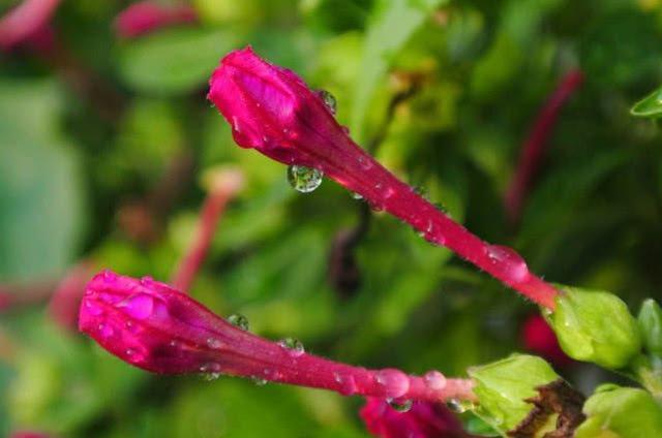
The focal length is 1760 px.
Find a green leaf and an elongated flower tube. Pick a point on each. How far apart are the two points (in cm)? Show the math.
Green leaf: at (174, 59), depth ~ 26.0 cm
Elongated flower tube: at (228, 348), depth ~ 16.5 cm
Gap across the image ~ 3.8 cm
Depth gap = 26.0 - 16.5 = 9.5 cm
Straight-line distance = sqrt(gap across the image**2 + depth gap**2) = sqrt(3.8**2 + 9.5**2) = 10.2 cm
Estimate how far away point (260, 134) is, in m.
0.162
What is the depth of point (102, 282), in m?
0.162
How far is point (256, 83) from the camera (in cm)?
16.0
